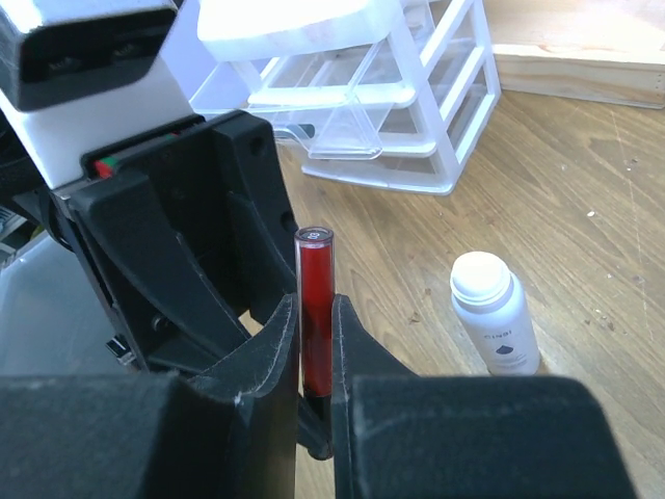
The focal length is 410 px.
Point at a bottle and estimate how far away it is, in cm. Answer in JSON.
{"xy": [490, 307], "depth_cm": 23.0}
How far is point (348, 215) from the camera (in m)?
0.515
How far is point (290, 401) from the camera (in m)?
0.096
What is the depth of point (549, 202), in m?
0.397
